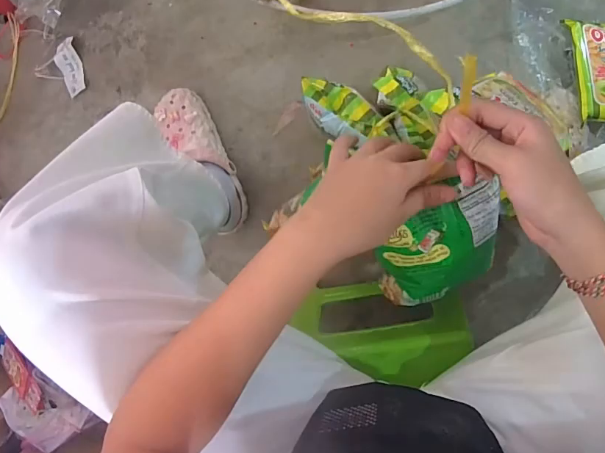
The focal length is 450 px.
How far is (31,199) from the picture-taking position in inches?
13.40

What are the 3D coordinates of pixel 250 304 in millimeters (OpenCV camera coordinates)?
(-38, 56, 321)

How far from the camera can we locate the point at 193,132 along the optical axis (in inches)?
28.19

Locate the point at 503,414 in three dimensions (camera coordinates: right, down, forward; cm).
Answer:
(19.5, 17.5, 37.5)

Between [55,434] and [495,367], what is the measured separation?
85.4 centimetres

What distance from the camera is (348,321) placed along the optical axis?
815 mm

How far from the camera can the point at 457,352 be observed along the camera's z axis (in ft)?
1.755

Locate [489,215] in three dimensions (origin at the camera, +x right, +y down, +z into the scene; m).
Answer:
(0.171, -0.013, 0.391)

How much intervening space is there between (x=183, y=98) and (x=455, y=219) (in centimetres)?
50.6

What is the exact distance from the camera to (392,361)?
1.776 ft

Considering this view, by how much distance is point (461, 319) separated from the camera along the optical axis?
0.580 meters

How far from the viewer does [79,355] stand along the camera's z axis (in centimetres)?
32.0

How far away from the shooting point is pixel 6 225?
317mm

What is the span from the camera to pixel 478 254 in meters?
0.423
